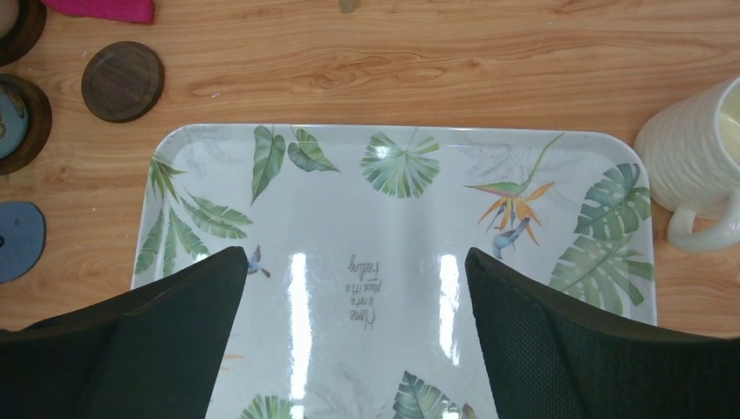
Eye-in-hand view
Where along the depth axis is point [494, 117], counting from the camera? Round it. 35 centimetres
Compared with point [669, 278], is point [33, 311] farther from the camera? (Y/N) Y
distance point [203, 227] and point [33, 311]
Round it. 19 centimetres
